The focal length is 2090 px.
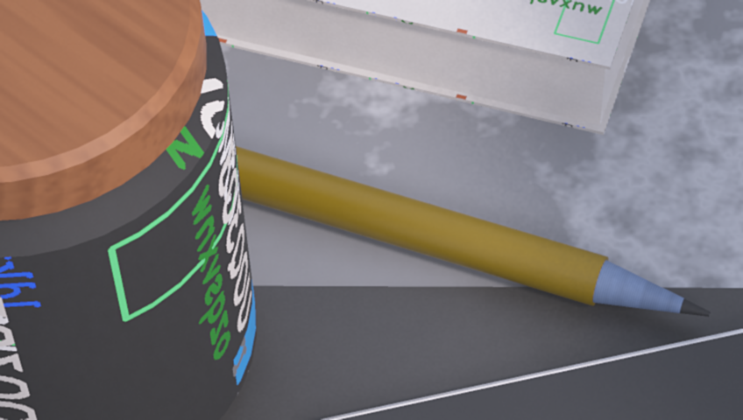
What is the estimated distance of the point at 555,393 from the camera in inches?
18.19

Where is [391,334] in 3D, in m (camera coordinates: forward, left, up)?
(0.483, -0.005, -0.029)

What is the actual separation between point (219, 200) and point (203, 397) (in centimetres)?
5.5

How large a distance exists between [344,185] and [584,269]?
0.199 feet

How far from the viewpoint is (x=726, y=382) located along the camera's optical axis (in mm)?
463

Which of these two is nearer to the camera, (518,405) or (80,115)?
(80,115)

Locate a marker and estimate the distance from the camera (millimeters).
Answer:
(449, 235), 486 millimeters

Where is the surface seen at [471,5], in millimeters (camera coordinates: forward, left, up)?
(511, -24, 50)

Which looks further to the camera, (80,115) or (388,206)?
(388,206)

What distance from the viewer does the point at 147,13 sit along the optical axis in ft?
1.295

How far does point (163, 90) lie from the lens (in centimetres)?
38.4

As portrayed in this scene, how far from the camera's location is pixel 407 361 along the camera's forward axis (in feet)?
1.568

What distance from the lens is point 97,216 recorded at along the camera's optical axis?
388 mm

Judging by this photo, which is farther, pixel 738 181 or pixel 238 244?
pixel 738 181

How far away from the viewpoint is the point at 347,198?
493mm

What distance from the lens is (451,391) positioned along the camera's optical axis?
0.465m

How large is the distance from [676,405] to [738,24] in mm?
124

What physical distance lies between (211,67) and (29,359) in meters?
0.068
